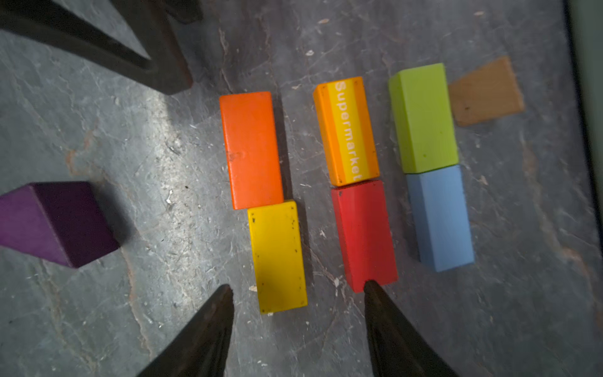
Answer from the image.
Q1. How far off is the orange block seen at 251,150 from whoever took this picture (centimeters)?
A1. 11.9 cm or so.

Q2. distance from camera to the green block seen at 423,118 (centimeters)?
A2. Around 13.1 cm.

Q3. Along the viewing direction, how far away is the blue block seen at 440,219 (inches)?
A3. About 5.3 in from the camera.

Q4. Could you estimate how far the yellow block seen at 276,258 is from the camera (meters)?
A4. 0.122 m from the camera.

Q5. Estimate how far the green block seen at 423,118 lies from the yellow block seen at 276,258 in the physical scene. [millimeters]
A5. Straight line: 119 mm.

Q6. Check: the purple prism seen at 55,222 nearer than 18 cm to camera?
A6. yep

